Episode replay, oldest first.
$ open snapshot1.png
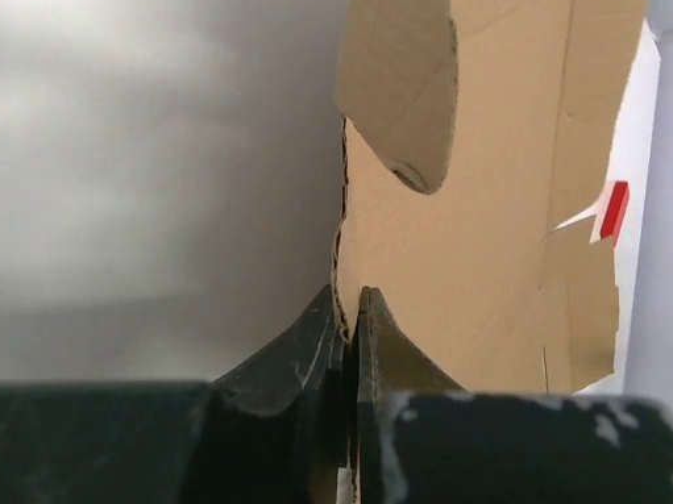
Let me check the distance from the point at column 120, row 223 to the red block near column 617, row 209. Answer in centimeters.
60 centimeters
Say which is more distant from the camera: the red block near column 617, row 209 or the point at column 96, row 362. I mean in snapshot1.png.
the red block near column 617, row 209
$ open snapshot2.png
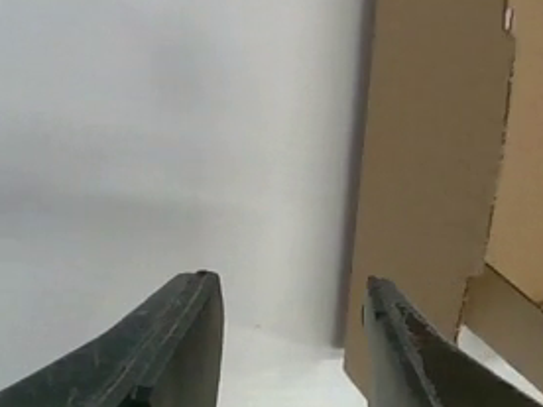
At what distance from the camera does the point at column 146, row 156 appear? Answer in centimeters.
21 centimeters
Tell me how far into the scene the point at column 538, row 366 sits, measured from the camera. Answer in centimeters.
25 centimeters
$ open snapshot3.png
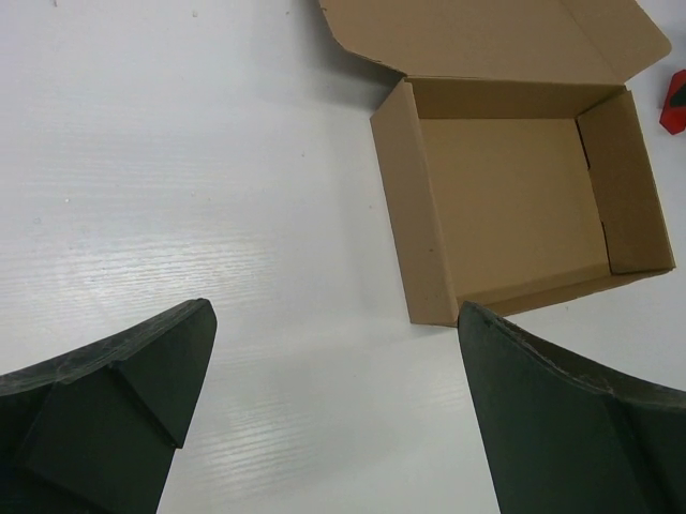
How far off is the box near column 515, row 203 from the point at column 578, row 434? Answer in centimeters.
37 centimeters
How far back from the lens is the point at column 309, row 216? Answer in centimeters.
33 centimeters
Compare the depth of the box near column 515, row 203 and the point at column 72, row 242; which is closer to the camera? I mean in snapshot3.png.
the point at column 72, row 242
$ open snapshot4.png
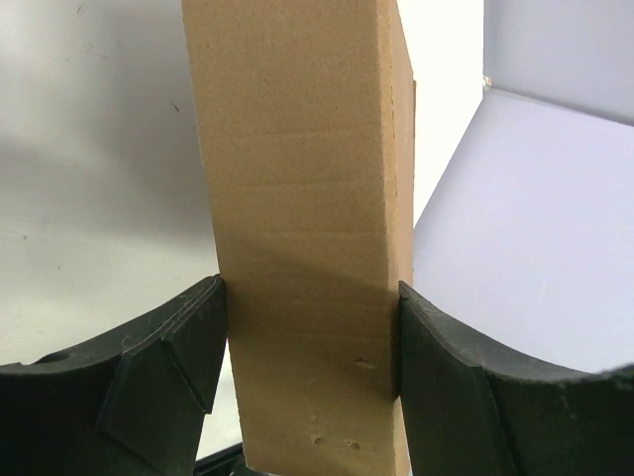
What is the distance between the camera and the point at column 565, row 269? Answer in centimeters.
68 centimeters
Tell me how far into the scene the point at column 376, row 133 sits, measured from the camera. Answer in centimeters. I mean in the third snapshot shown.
35 centimeters
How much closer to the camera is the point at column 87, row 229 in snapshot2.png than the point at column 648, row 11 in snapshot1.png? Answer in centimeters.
53 centimeters
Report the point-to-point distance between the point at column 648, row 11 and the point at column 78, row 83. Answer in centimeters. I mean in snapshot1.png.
87 centimeters
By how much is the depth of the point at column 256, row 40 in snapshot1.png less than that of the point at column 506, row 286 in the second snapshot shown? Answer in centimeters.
6 centimeters
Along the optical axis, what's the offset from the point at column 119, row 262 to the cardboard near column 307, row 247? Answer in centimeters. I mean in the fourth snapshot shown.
-11 centimeters
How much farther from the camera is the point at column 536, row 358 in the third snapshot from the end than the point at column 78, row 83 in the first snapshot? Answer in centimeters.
11 centimeters
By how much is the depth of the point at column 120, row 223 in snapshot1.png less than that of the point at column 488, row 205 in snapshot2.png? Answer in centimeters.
3 centimeters
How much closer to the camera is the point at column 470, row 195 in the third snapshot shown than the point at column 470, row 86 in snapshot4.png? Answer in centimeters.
28 centimeters
